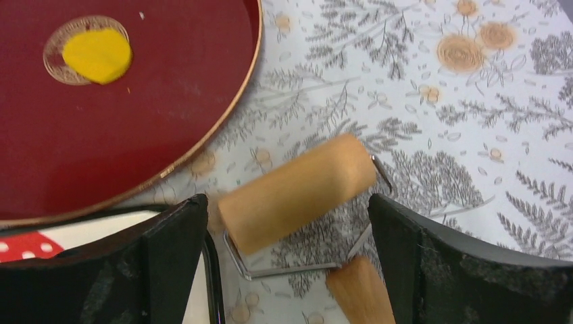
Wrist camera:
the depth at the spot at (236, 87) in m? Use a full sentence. In this image, the depth of the spot at (236, 87) is roughly 0.230 m.
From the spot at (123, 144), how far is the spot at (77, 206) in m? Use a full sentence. The distance of the spot at (123, 144) from the spot at (77, 206) is about 0.051 m.
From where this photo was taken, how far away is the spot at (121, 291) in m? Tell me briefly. The camera depth at the spot at (121, 291) is 0.075 m.
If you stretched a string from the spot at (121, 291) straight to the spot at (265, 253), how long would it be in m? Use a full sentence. The spot at (265, 253) lies at a distance from the spot at (121, 291) of about 0.122 m.
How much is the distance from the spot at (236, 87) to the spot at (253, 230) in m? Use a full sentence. The distance of the spot at (236, 87) from the spot at (253, 230) is about 0.121 m.
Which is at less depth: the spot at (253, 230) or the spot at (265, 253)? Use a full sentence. Of the two, the spot at (253, 230) and the spot at (265, 253), the one nearest the camera is the spot at (253, 230).
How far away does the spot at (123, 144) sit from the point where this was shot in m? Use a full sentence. Relative to the camera, the spot at (123, 144) sits at a depth of 0.215 m.
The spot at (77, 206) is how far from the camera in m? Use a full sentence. The spot at (77, 206) appears at a camera distance of 0.198 m.
